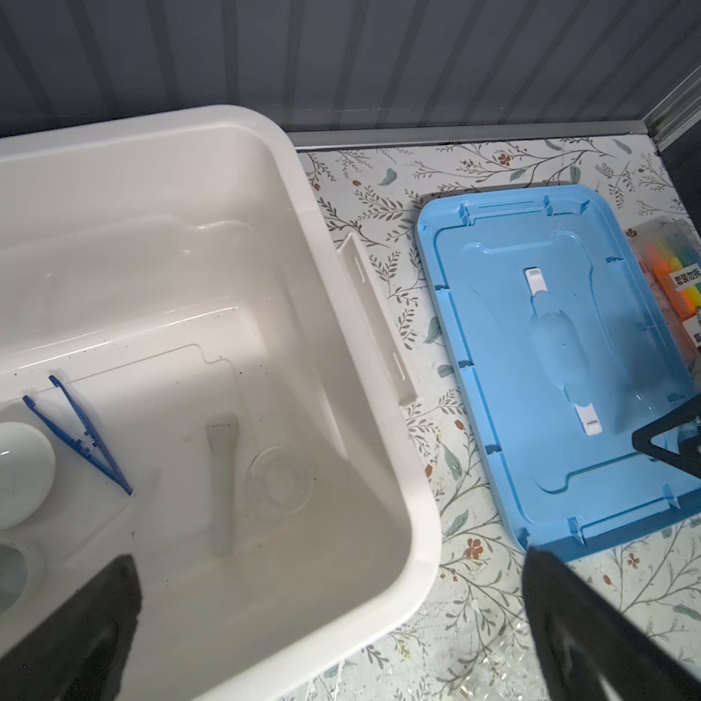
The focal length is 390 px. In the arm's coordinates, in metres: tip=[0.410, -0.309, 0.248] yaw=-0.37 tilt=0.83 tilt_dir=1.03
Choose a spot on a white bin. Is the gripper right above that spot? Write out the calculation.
White bin: pixel (419, 547)
Going straight down, the gripper lands at: (274, 529)
Gap right in the picture ≈ 0.048 m
Gap up in the picture ≈ 0.000 m
Picture right, in the arm's axes = (cos(yaw), sin(yaw)) = (cos(-0.37), sin(-0.37)) = (0.932, -0.362)
Picture up, in the arm's axes = (-sin(yaw), cos(yaw)) = (0.362, 0.932)
Move = gap right × picture right + gap up × picture up = 0.048 × (0.932, -0.362) + 0.000 × (0.362, 0.932) = (0.045, -0.017) m
Goal = tip + move = (0.410, -0.309) + (0.045, -0.017) = (0.455, -0.326) m
Distance to move = √(0.045² + (-0.017)²) = 0.048 m
Lined up (within 0.02 m)? 0.048 ≥ 0.02, so no
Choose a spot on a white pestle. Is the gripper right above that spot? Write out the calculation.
White pestle: pixel (221, 479)
Going straight down, the gripper lands at: (274, 529)
Gap right in the picture ≈ -0.042 m
Gap up in the picture ≈ 0.034 m
Picture right, in the arm's axes = (cos(yaw), sin(yaw)) = (cos(-0.37), sin(-0.37)) = (0.932, -0.362)
Picture up, in the arm's axes = (-sin(yaw), cos(yaw)) = (0.362, 0.932)
Move = gap right × picture right + gap up × picture up = -0.042 × (0.932, -0.362) + 0.034 × (0.362, 0.932) = (-0.027, 0.047) m
Goal = tip + move = (0.410, -0.309) + (-0.027, 0.047) = (0.383, -0.262) m
Distance to move = √((-0.027)² + 0.047²) = 0.054 m
Lined up (within 0.02 m)? 0.054 ≥ 0.02, so no
